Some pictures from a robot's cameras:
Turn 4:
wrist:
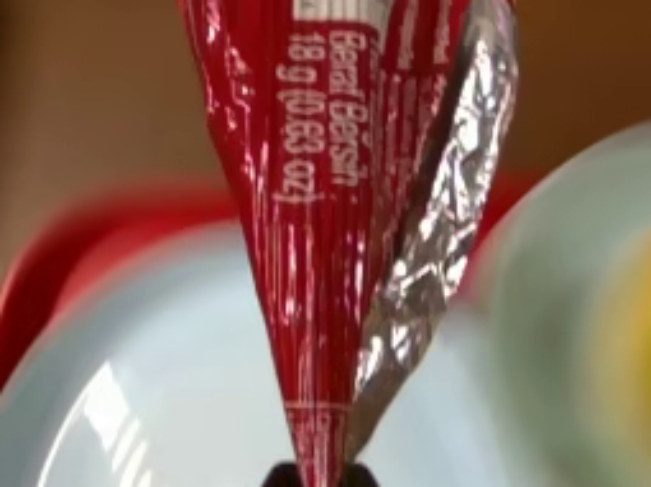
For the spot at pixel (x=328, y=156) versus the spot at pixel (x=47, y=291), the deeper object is the spot at pixel (x=47, y=291).
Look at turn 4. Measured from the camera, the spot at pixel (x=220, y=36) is 9.4 cm away.
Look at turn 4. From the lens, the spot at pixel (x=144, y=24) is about 35.0 cm away.
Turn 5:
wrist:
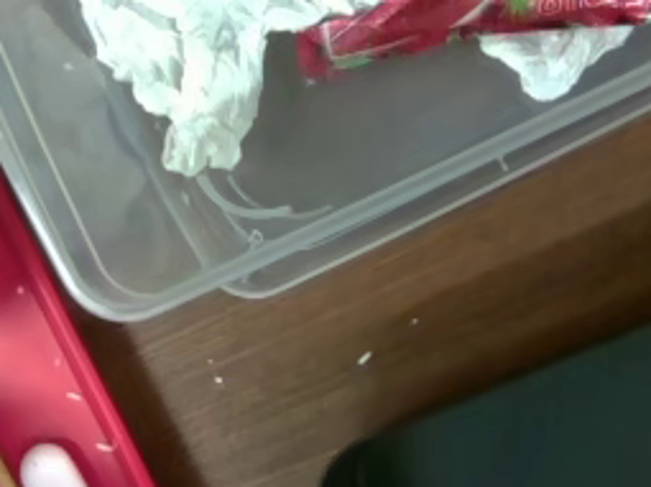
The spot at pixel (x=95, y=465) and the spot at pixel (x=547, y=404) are 17.4 cm apart.
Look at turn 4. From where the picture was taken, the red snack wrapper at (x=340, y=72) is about 9.1 cm away.
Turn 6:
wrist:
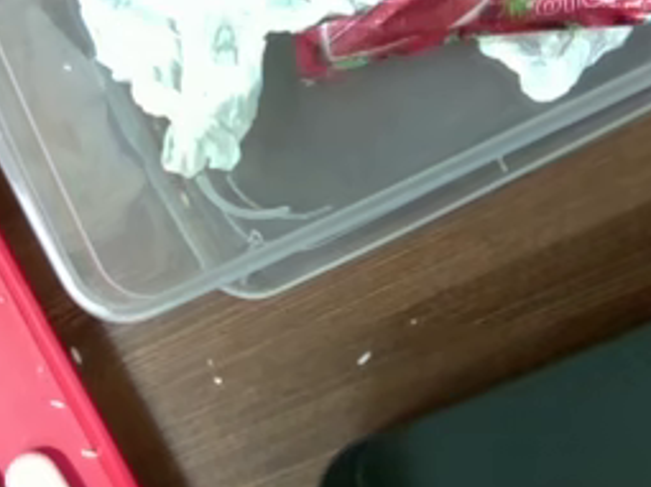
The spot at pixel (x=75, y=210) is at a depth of 23.1 cm.
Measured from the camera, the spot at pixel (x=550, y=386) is 30.2 cm away.
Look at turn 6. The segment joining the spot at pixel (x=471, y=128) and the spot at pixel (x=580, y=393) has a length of 10.3 cm.
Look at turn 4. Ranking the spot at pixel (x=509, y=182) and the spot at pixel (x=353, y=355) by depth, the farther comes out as the spot at pixel (x=509, y=182).
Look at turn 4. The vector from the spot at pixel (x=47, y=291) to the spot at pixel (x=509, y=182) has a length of 17.2 cm.
